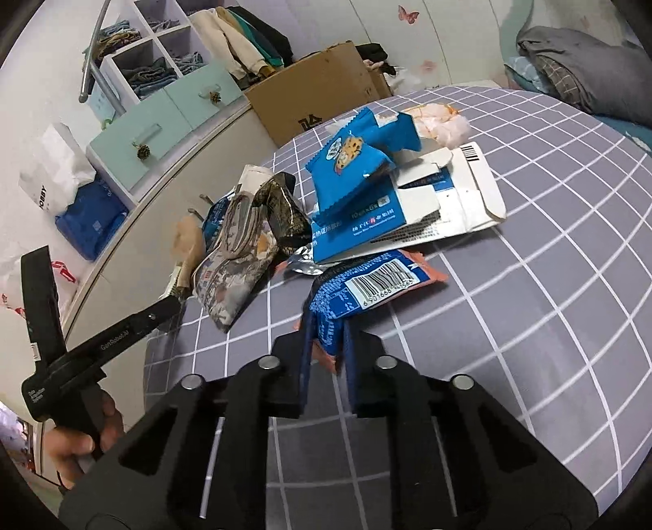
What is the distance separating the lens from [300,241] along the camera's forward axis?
0.544 feet

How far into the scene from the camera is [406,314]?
0.124 m

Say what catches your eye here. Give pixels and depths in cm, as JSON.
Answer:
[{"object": "blue wrapper", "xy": [358, 290], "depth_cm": 12.4}]

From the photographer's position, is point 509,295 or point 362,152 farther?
point 362,152

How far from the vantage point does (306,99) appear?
865 millimetres

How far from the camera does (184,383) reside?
6.4cm

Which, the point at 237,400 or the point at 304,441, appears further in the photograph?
the point at 304,441

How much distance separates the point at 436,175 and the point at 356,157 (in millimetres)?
48

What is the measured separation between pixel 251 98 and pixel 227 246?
969mm

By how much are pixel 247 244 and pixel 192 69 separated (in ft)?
3.788

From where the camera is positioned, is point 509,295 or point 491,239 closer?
point 509,295

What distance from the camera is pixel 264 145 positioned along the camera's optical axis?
3.401 ft

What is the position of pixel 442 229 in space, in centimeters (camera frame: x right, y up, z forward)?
(6.3, 1.2, 12.7)

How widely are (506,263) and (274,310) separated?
0.149 m

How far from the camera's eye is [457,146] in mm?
159

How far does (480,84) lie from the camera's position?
100.1cm

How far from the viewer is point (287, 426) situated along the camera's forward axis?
4.21 inches

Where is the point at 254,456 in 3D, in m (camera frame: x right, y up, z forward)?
(-0.017, -0.047, 0.041)
